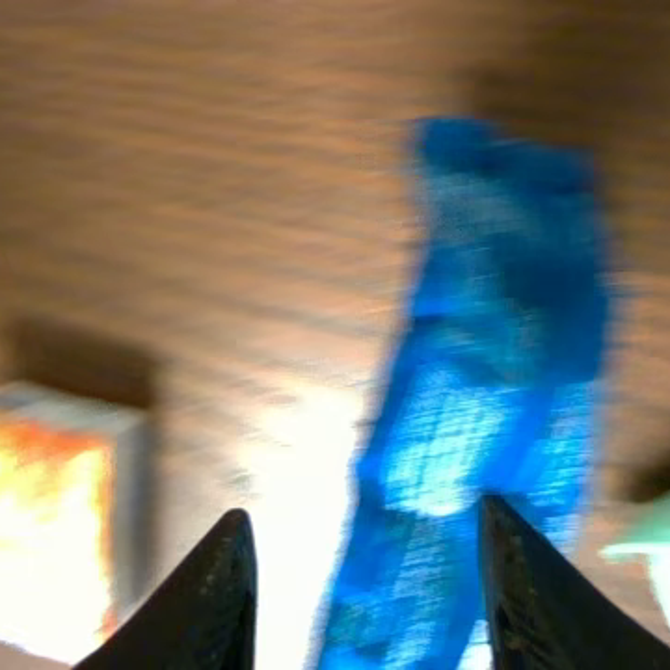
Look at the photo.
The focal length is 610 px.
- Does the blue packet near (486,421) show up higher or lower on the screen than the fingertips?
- higher
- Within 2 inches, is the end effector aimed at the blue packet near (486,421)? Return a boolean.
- true
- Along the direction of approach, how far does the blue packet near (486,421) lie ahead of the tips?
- roughly 3.9 centimeters
